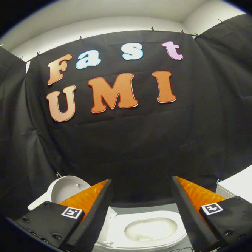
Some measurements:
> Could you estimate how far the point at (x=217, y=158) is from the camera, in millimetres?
Approximately 923 mm.
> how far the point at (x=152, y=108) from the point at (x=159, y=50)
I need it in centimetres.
Approximately 73.4 cm.
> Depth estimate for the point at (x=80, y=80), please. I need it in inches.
Approximately 40.5 in.
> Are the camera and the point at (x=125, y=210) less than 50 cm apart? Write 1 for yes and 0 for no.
0
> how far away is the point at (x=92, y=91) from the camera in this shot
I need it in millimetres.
Approximately 1021 mm.
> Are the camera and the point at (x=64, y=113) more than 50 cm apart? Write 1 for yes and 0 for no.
1
